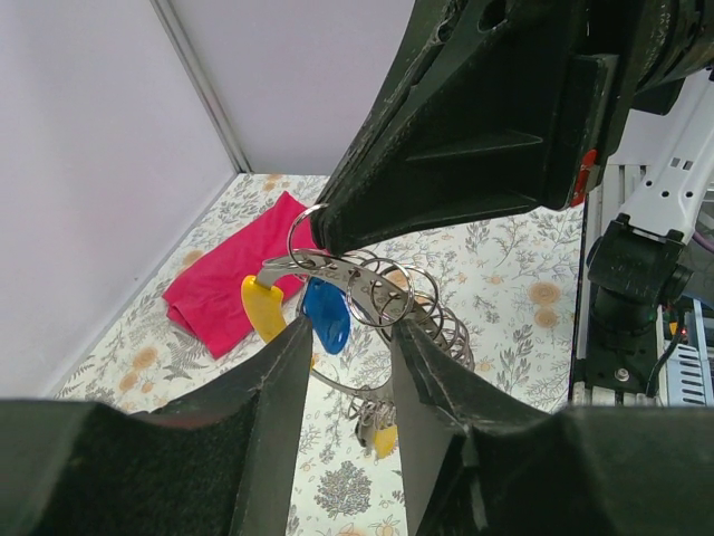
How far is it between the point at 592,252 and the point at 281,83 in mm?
639

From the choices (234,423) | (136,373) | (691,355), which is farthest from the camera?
(136,373)

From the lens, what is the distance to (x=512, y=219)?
2.238ft

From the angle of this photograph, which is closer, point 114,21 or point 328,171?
point 114,21

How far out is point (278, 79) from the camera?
82.1 cm

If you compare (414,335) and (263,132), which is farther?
(263,132)

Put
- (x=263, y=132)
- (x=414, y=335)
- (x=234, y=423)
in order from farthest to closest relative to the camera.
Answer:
(x=263, y=132) → (x=414, y=335) → (x=234, y=423)

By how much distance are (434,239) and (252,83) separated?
1.590 ft

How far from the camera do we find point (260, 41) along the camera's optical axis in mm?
776

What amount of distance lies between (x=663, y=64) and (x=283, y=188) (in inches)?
31.31

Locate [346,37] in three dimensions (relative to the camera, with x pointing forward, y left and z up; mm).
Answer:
(714, 22, 392)

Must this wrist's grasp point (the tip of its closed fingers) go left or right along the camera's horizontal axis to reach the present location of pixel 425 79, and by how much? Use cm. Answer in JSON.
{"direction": "right", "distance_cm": 2.3}

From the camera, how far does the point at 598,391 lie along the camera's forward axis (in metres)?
0.475

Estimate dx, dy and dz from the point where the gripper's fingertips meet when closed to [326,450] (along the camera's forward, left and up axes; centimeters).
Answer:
(35.2, 3.5, -18.6)

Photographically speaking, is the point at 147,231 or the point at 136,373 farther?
the point at 147,231

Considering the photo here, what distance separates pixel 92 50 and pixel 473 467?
85.6cm

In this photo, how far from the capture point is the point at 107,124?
0.718 m

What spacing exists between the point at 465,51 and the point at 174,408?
0.115 m

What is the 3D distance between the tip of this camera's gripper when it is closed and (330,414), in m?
0.413

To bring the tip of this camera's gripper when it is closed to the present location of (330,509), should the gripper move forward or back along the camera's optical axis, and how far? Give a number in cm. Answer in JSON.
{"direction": "forward", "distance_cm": 30.8}

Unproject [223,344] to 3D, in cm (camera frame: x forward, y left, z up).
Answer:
(63.3, 19.9, -10.3)

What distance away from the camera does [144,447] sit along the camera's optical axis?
41 mm

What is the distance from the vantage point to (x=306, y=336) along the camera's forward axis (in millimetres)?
131

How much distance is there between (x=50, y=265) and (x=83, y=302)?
0.083 m

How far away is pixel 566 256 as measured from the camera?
0.610 metres

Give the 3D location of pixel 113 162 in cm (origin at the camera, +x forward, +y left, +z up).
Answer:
(73.5, 42.2, 19.0)

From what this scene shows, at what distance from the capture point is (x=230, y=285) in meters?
0.700
